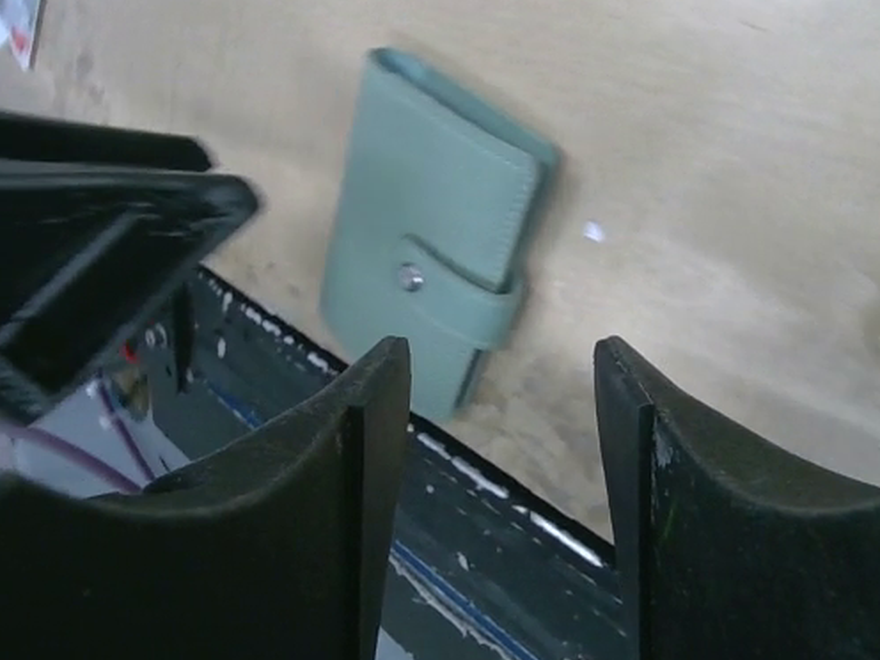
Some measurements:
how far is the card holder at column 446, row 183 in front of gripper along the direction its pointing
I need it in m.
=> That'd be 0.067 m.
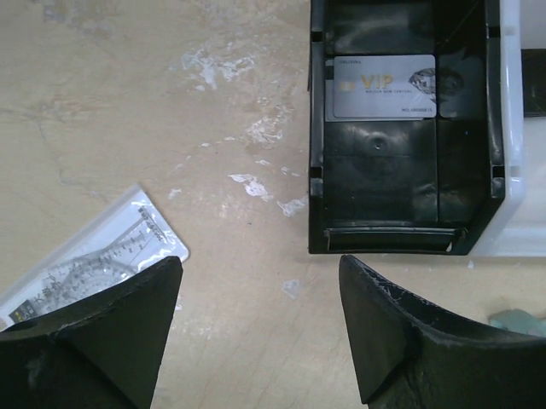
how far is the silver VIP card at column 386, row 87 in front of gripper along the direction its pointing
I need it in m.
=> That'd be 0.183 m.
